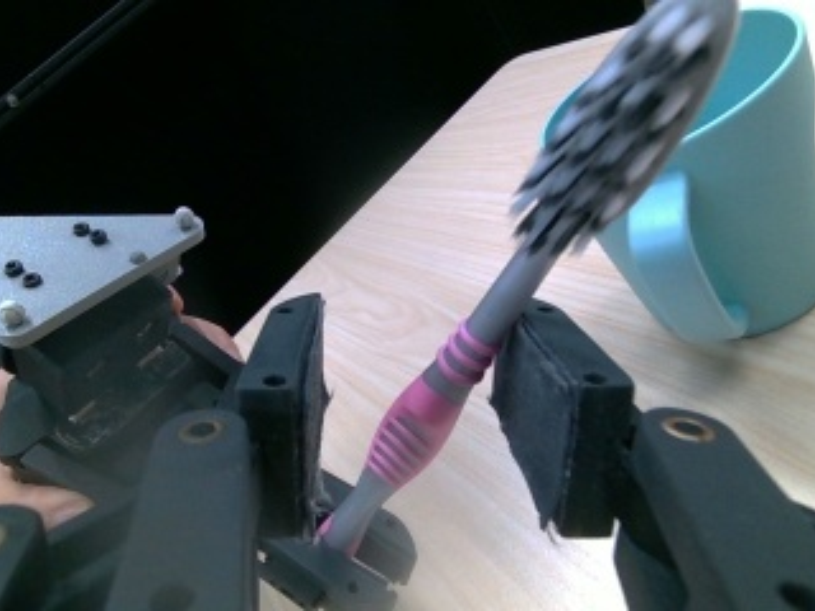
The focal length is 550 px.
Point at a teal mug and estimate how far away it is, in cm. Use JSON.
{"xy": [716, 248], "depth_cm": 18.7}
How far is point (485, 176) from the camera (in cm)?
46.1
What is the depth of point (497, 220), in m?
0.40
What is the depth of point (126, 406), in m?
0.18
